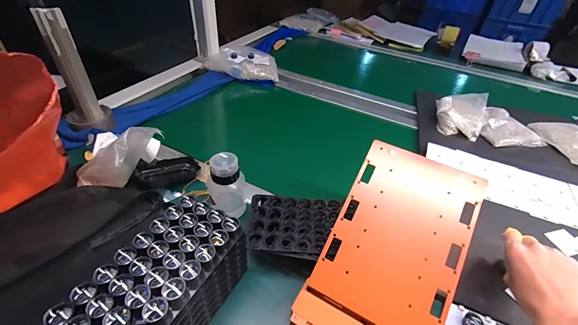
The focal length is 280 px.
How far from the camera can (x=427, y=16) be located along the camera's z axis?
2131 mm

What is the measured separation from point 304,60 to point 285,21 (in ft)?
0.775

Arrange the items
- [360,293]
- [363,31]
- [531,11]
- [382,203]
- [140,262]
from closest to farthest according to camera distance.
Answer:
[140,262] < [360,293] < [382,203] < [363,31] < [531,11]

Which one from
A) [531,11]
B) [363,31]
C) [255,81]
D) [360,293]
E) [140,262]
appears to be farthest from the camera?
[531,11]

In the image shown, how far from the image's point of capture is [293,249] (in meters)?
0.400

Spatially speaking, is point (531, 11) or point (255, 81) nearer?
point (255, 81)

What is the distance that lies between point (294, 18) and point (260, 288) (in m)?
1.233

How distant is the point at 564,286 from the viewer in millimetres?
318

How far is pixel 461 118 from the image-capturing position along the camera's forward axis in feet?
2.369

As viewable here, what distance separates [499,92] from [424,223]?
1040mm

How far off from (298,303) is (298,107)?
0.647 meters

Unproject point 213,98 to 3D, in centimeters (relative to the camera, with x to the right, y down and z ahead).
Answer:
(-23.6, -20.1, 88.3)

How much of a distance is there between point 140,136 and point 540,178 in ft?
2.573

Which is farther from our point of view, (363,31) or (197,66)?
(363,31)

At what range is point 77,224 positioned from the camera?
16.68 inches

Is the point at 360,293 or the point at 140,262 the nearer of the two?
the point at 140,262

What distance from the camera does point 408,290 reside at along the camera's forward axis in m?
0.347

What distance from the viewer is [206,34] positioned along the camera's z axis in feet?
3.287

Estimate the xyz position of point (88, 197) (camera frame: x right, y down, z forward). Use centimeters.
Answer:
(-32.5, 5.6, 46.0)

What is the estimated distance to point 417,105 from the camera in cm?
82.6

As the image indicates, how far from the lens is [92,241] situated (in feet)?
1.324

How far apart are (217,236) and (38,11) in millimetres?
510

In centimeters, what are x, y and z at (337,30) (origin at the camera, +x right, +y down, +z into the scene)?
(21.9, -59.9, 128.8)
